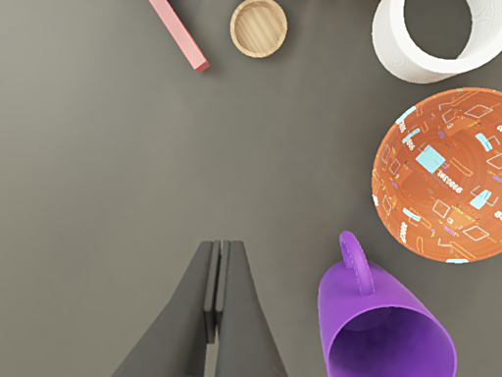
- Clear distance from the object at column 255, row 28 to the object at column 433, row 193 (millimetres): 120
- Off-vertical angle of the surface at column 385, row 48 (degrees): 0
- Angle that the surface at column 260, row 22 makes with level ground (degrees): 0
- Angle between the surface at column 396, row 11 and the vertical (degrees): 90
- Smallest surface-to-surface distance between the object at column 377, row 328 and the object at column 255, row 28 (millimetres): 168
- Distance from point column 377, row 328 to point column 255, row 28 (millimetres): 309
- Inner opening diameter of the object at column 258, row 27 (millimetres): 43
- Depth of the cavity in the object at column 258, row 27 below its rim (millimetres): 9
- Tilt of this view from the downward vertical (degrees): 10
